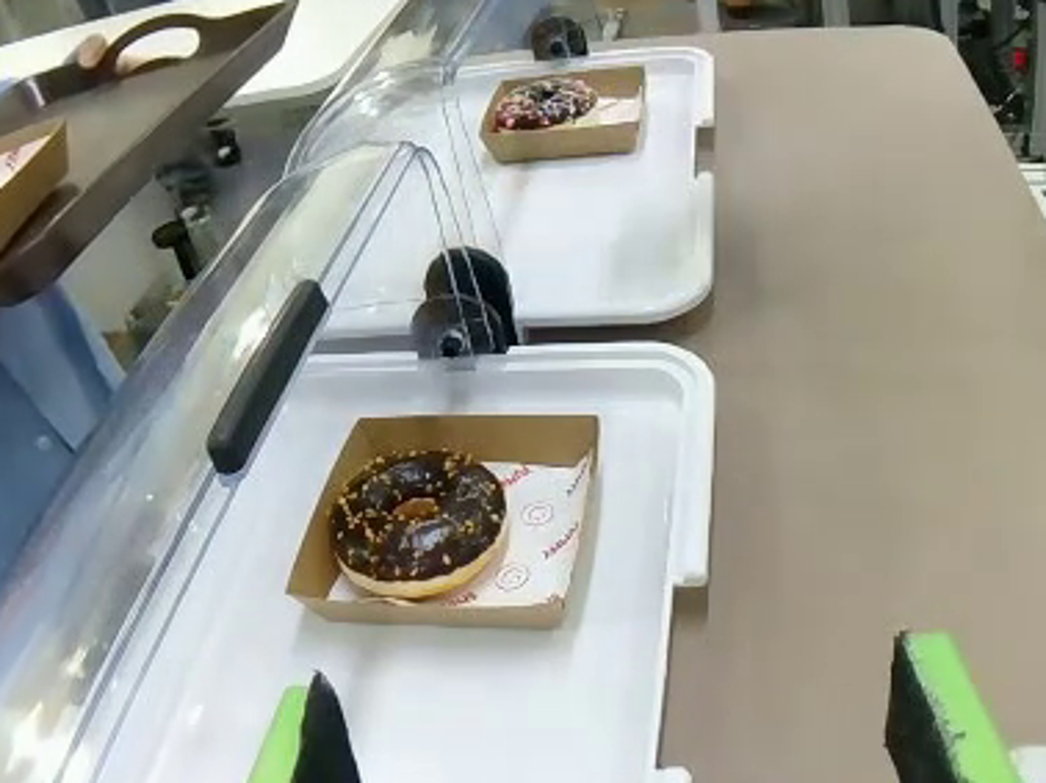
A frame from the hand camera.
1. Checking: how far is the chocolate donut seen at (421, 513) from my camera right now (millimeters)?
516 mm.
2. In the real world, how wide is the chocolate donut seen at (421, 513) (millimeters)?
88 mm.
